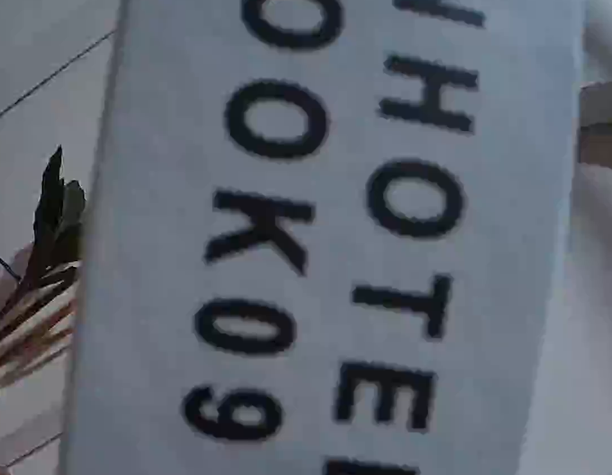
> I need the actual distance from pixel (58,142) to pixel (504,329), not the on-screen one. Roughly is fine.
2.1 meters
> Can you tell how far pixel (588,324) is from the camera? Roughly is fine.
1.3 meters
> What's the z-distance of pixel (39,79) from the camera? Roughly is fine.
2.1 meters
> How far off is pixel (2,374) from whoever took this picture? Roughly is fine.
1.4 meters
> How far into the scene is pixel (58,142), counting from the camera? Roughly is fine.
1.9 meters
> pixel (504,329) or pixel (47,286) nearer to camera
pixel (504,329)
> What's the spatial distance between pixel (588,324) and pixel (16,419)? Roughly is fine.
1.5 meters
